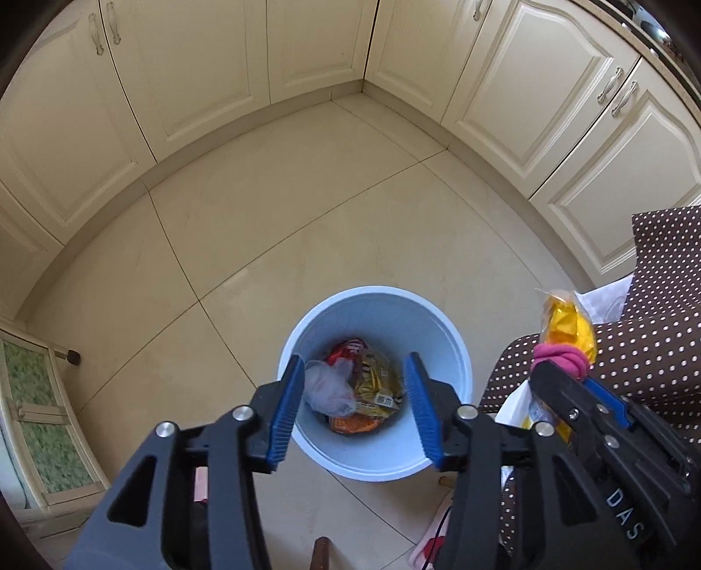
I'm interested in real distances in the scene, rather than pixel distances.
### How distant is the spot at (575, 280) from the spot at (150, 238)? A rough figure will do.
1.38 m

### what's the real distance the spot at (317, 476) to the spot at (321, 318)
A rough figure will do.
0.37 m

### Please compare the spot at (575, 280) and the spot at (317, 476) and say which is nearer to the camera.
the spot at (317, 476)

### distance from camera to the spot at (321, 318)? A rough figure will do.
0.34 m

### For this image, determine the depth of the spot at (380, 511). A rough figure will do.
0.45 m

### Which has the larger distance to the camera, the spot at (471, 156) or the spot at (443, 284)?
the spot at (471, 156)

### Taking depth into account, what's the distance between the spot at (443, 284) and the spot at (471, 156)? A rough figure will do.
0.52 m

